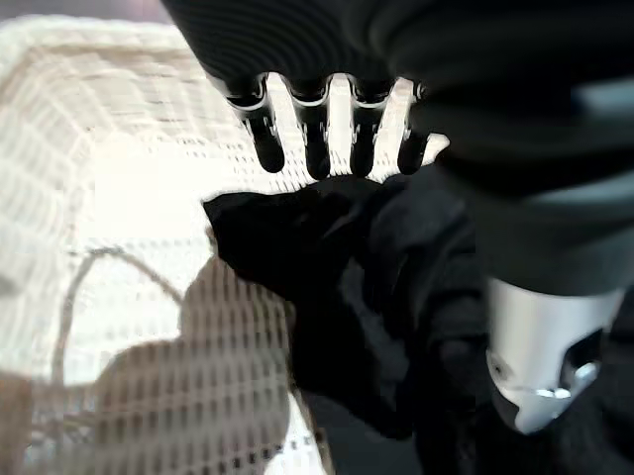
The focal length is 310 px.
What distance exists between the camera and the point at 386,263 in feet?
0.628

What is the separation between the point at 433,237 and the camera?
19.0 centimetres

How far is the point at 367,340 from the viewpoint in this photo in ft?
0.586

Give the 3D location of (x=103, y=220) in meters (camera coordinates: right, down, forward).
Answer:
(-0.139, -0.022, 0.197)

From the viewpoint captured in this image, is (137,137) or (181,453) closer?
(181,453)

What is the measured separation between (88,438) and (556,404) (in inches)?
7.33

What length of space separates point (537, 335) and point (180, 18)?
0.355 ft

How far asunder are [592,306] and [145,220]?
0.225 metres

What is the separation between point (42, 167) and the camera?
17.6cm

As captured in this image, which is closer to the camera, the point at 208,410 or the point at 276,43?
the point at 276,43

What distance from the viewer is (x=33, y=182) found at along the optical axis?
0.168 meters

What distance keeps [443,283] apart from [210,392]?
5.55 inches

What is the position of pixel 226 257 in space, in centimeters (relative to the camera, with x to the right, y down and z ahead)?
(-6.3, 0.2, 20.1)

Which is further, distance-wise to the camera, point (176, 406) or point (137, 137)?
point (137, 137)

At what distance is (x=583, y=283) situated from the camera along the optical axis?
0.060m

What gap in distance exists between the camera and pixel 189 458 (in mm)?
149

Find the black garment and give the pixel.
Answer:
(376, 298)

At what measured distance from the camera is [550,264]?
2.37 inches
